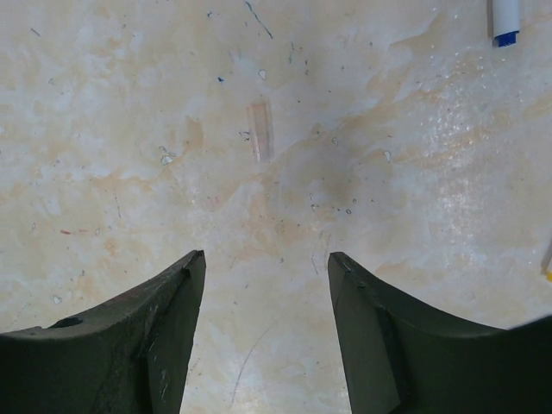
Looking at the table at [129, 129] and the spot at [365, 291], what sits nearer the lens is the spot at [365, 291].
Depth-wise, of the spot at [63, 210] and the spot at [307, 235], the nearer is the spot at [307, 235].
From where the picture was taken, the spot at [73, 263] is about 269 millimetres away.
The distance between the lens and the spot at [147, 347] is 80 millimetres.
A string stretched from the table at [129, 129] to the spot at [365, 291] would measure 192 millimetres.
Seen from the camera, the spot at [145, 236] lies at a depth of 245 millimetres.
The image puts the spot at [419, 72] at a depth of 173 millimetres.
